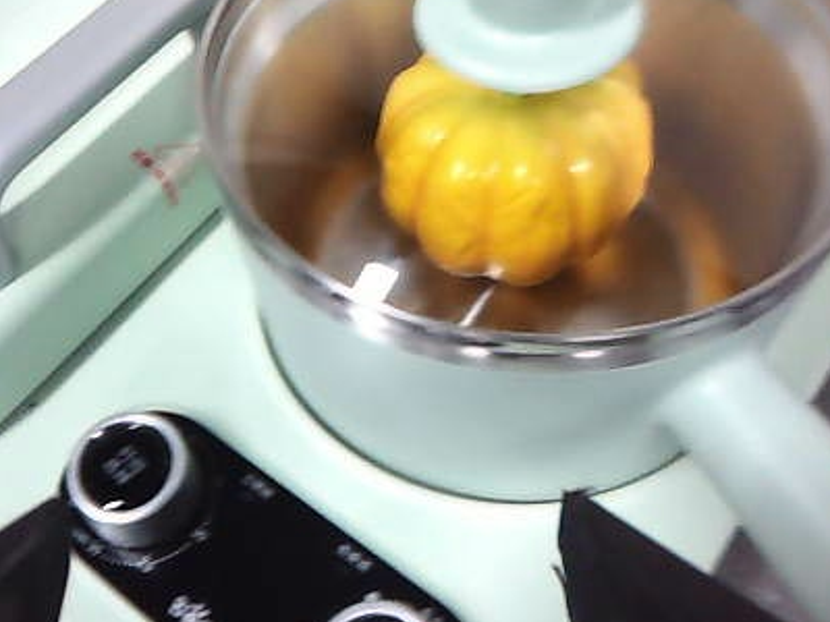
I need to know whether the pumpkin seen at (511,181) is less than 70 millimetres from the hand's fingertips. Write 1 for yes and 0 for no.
0

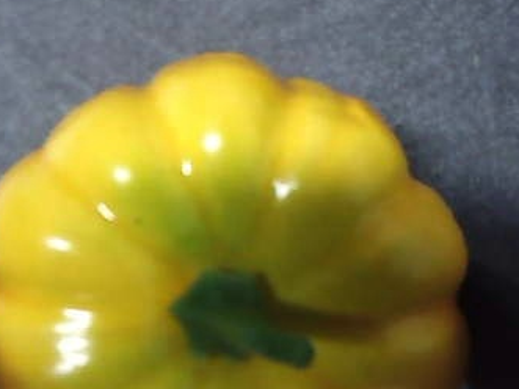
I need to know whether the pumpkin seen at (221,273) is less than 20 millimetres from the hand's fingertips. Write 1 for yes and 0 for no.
0

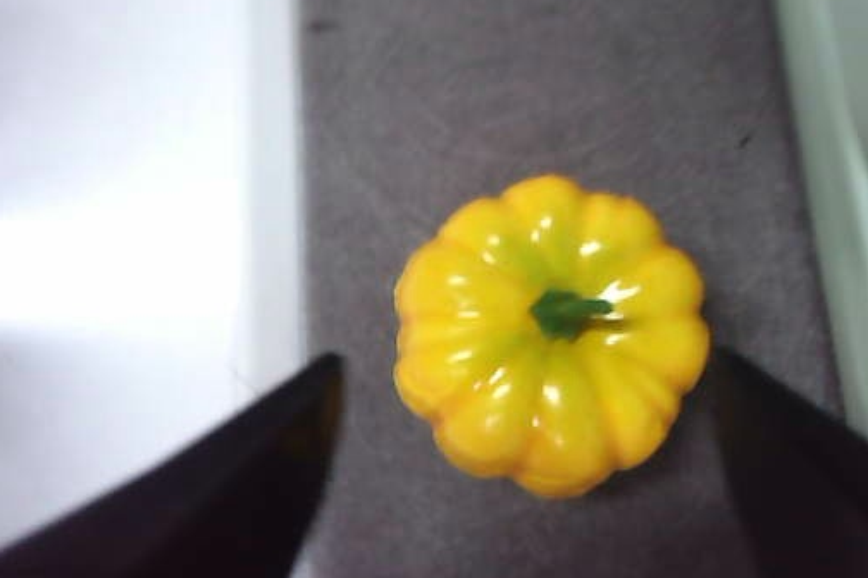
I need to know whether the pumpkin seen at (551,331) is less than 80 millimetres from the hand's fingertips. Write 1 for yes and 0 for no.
1

